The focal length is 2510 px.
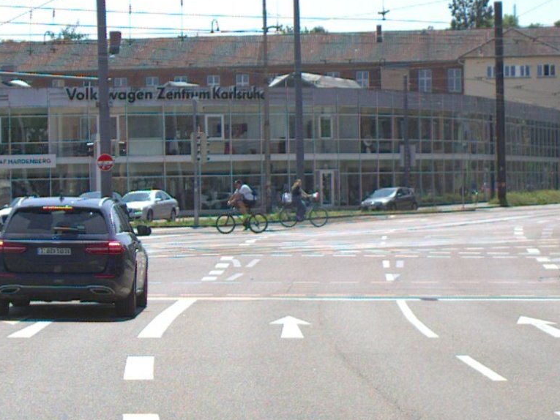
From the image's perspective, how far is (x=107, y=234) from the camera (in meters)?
30.2

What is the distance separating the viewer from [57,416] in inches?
680

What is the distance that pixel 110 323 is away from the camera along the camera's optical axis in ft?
95.3

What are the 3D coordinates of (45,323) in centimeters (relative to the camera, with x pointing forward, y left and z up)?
(2881, 269, -129)

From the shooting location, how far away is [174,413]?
17.6 m

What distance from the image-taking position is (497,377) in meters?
21.3

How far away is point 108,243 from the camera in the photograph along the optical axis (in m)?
30.2

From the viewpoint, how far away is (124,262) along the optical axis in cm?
3025

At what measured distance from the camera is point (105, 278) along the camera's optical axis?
30.2m

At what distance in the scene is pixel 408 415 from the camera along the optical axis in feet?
58.1
